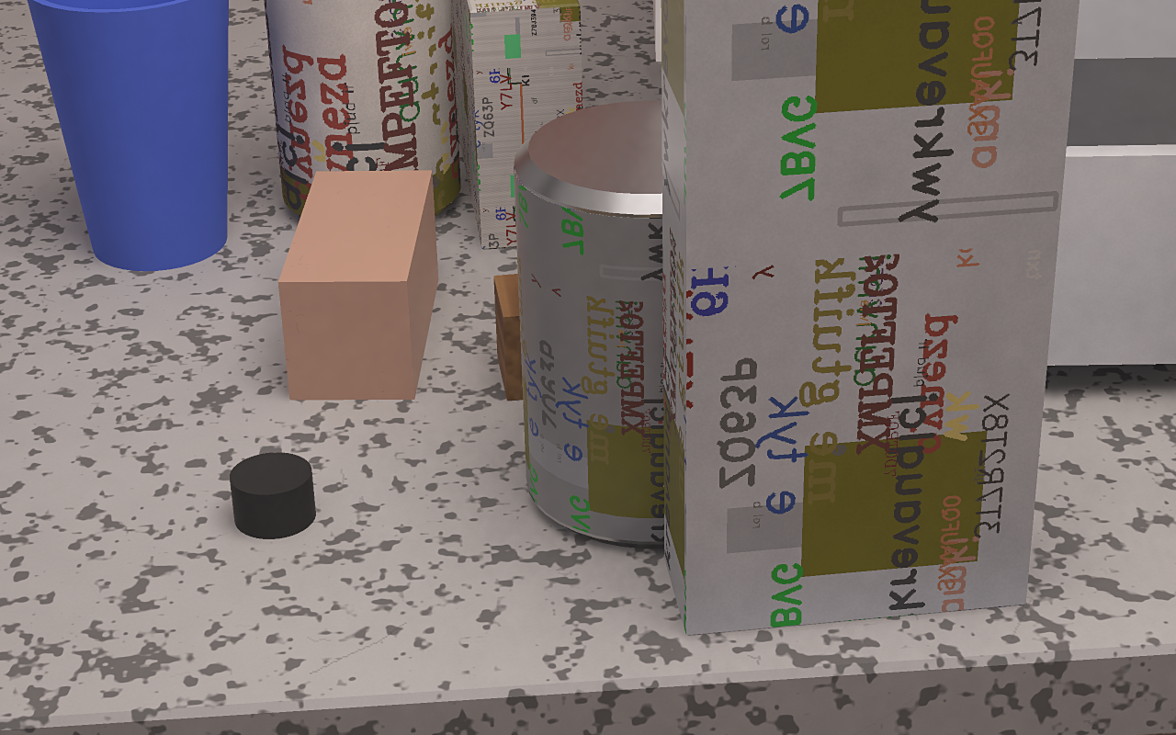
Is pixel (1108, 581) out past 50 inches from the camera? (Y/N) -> N
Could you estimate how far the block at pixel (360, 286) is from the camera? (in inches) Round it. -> 27
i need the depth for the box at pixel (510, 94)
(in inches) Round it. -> 30
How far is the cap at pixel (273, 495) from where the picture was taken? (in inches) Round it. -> 25
